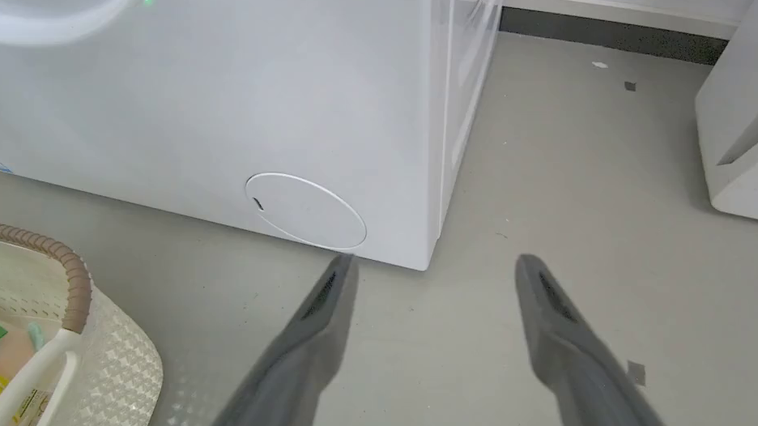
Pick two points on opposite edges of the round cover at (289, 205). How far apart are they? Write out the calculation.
Actual size ~ 11.4 cm
Endpoints: (244, 187), (365, 236)
Apparent size = sqrt((365 - 244)**2 + (236 - 187)**2) = 131 px
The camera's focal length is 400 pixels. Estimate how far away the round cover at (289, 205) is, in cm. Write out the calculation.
Distance from the camera = focal length * actual size / apparent size = 400 * 11.4 / 131 = 34.8 cm
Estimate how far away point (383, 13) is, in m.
0.18
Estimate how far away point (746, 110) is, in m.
0.42
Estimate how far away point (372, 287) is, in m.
0.42
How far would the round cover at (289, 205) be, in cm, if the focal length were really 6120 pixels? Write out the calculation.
Distance from the camera = focal length * actual size / apparent size = 6120 * 11.4 / 131 = 532.6 cm
